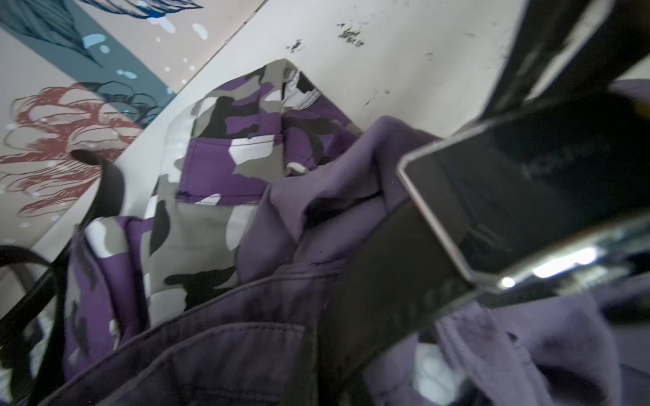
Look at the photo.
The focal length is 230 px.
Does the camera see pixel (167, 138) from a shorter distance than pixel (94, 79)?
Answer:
Yep
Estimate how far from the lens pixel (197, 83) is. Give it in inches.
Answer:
16.2 in
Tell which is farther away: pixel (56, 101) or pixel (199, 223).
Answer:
Pixel (56, 101)
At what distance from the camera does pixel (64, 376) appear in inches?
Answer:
7.9 in
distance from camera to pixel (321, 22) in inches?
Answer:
15.2 in
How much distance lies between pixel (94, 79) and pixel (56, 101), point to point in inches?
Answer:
2.3 in
